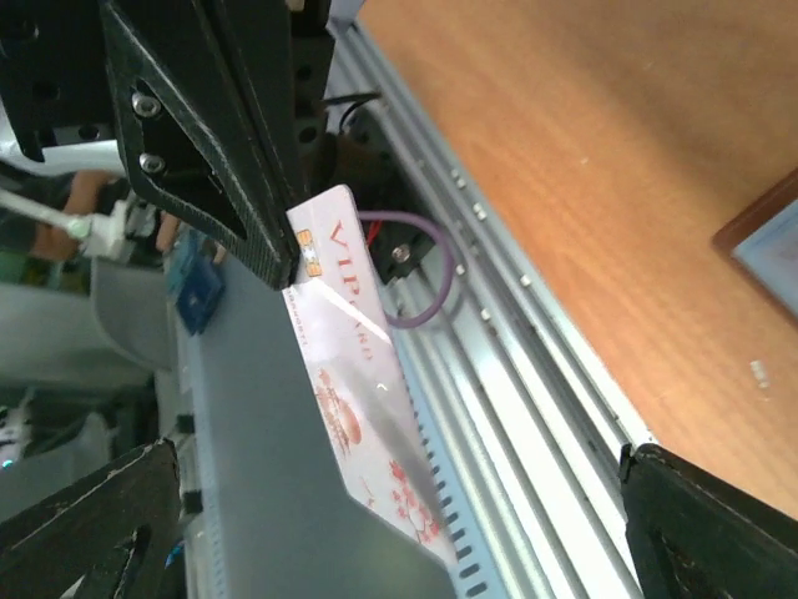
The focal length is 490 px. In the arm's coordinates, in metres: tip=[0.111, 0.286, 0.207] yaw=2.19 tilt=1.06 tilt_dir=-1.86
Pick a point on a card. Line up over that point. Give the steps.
Card: at (333, 305)
Where the gripper would land: (722, 458)
Error right in the image ≈ -0.021 m
Error up in the image ≈ 0.037 m
Image right, in the arm's axes = (cos(yaw), sin(yaw)) = (cos(2.19), sin(2.19)) = (-0.580, 0.814)
Image up, in the arm's axes = (-sin(yaw), cos(yaw)) = (-0.814, -0.580)
Move = error right × image right + error up × image up = -0.021 × (-0.580, 0.814) + 0.037 × (-0.814, -0.580) = (-0.018, -0.039) m
New position = tip + move = (0.111, 0.286) + (-0.018, -0.039) = (0.093, 0.247) m
Length of the move = √((-0.018)² + (-0.039)²) = 0.043 m
Lined up already (within 0.02 m)? 0.043 ≥ 0.02, so no
